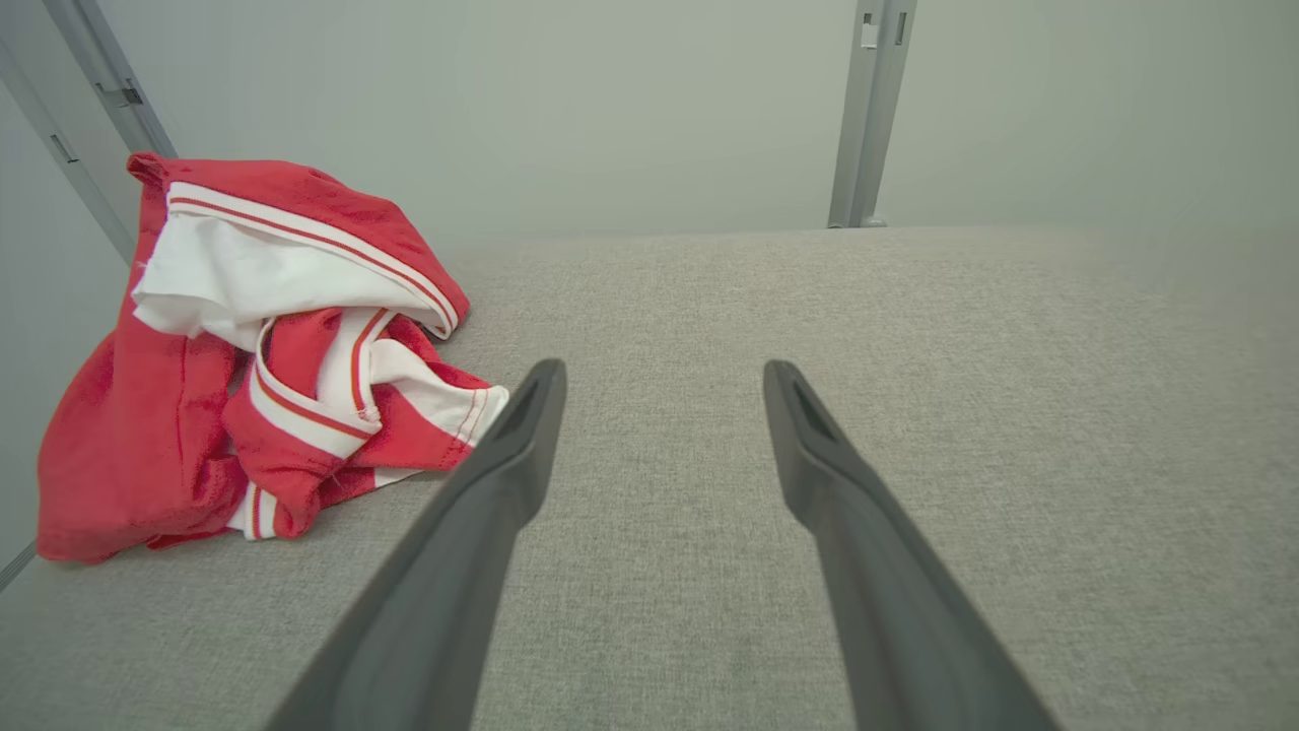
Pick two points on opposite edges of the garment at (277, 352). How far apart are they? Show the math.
Physical size ≈ 17.6 cm
Opposite edges: (267, 538), (288, 163)
Apparent size = sqrt((288 - 267)^2 + (538 - 163)^2) = 376 px
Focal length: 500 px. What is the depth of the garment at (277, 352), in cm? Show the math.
Distance = focal length * physical size / apparent size = 500 * 17.6 / 376 = 23.4 cm
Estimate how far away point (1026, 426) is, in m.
0.217
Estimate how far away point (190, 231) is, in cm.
20.6
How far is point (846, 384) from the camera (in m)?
0.246
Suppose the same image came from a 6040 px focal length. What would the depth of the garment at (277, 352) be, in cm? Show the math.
Distance = focal length * physical size / apparent size = 6040 * 17.6 / 376 = 282.7 cm
